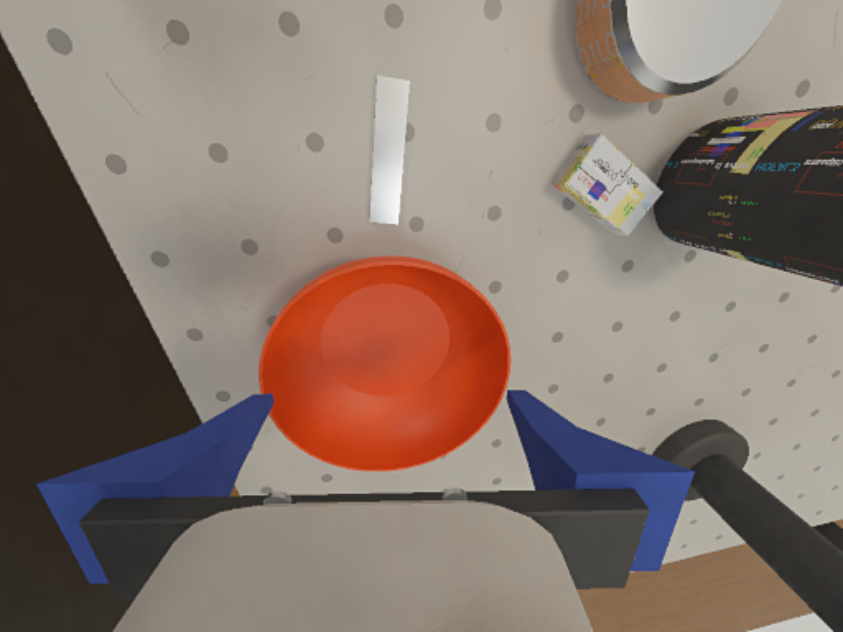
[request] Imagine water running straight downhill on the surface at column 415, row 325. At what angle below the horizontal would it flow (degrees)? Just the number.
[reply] 0
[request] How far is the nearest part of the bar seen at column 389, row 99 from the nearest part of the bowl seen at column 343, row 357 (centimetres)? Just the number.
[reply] 2.3
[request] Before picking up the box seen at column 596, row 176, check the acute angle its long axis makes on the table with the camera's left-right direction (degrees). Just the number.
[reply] 32
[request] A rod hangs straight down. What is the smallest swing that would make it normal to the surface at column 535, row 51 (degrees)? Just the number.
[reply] 0
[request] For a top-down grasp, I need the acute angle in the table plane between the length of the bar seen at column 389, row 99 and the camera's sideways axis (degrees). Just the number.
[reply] 83
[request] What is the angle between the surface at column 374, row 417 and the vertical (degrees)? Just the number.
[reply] 47
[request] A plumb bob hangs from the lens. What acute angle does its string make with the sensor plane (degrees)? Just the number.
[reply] 63
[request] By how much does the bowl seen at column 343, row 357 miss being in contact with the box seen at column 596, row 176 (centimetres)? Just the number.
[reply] 7.6
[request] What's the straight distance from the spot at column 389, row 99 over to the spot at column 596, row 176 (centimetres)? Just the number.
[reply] 11.9
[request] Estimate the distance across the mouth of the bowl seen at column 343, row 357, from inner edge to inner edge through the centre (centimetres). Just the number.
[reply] 13.5
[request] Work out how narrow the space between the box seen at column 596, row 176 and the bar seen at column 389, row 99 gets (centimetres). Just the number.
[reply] 8.9
